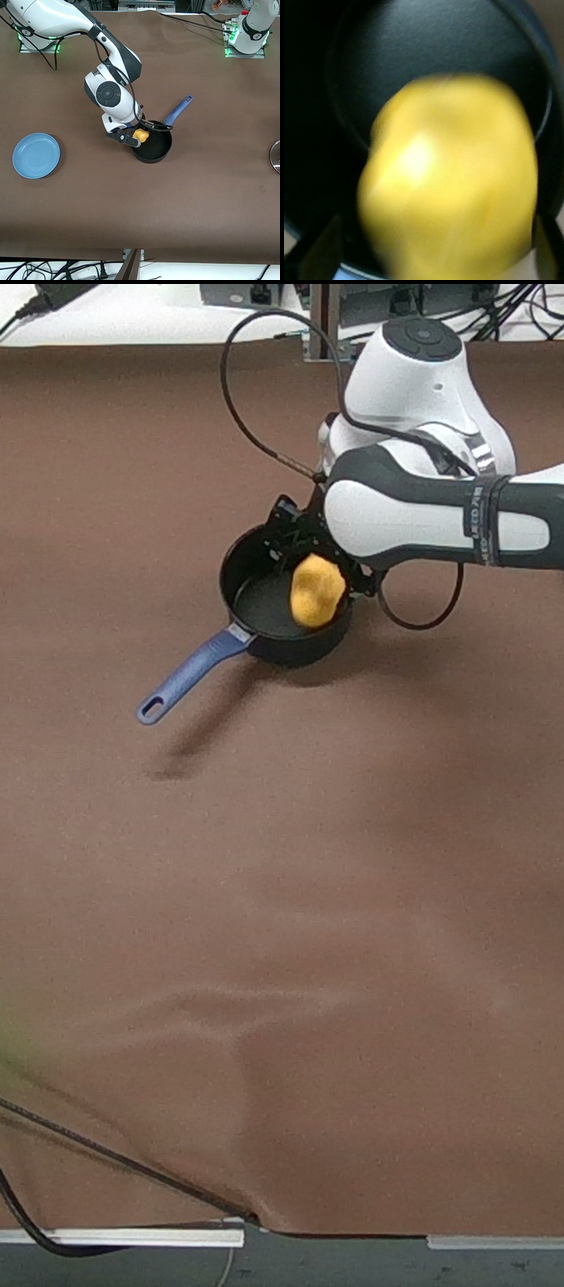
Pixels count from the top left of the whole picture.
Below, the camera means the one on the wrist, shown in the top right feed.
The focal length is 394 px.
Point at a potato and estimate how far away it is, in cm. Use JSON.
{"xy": [450, 176], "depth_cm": 14.6}
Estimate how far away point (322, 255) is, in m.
0.133
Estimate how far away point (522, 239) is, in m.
0.157
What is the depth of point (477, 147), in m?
0.149
